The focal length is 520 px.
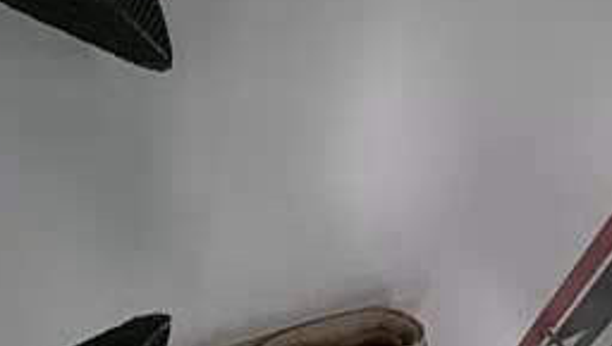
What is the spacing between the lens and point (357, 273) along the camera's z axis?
366 millimetres

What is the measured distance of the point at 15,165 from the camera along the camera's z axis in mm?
216

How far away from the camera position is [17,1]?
0.15 meters

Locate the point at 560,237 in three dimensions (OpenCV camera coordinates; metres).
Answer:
(0.248, 0.063, 0.476)

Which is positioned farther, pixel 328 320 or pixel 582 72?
pixel 328 320

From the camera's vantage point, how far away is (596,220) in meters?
0.49

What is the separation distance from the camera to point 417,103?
28.3 centimetres

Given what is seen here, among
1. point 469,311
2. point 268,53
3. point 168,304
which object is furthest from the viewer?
point 469,311

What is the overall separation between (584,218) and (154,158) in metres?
0.42

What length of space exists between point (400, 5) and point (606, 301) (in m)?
4.04

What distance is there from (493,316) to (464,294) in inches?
3.73

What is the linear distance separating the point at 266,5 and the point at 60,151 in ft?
0.33

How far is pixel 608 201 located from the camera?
1.552 feet

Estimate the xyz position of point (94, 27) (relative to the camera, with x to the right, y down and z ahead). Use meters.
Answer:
(-0.062, -0.043, 0.164)

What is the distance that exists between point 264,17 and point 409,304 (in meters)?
0.30

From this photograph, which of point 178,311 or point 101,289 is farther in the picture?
point 178,311

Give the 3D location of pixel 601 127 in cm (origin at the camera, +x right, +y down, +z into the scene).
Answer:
(23.1, -3.6, 38.0)

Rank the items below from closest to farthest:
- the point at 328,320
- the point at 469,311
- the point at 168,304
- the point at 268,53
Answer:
the point at 268,53 < the point at 168,304 < the point at 328,320 < the point at 469,311

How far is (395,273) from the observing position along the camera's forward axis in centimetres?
38.9

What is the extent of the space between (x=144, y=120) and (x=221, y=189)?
0.183 ft

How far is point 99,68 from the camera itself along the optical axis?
8.04 inches

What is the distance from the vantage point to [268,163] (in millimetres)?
266
